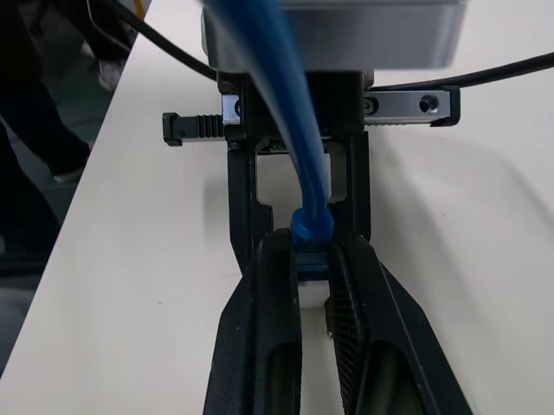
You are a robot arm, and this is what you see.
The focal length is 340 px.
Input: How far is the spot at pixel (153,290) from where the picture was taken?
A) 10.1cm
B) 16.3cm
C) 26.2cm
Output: B)
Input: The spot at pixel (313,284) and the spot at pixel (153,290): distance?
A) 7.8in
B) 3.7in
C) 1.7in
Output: B)
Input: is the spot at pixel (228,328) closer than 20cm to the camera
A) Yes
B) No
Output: A)
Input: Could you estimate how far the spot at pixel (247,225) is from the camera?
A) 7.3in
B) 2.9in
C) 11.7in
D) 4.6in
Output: D)
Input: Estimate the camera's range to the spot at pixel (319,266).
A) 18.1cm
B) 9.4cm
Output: B)
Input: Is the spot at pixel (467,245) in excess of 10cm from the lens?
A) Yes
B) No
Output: A)
